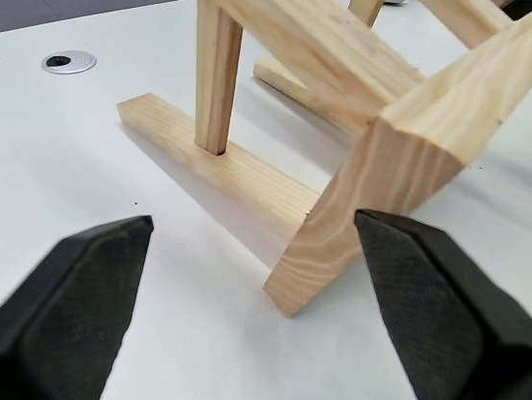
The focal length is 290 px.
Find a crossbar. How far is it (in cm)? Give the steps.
Location: (218, 79)
Endpoints: (196, 69), (237, 70)
Span in the image = sqrt((237 - 196)**2 + (70 - 69)**2) = 41 px
Real span ~ 2.9 cm
Depth = focal length * real span / span in the image = 290 * 2.9 / 41 = 20.5 cm
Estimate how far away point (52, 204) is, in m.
0.224
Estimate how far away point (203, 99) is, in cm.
22.0
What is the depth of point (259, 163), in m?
0.252
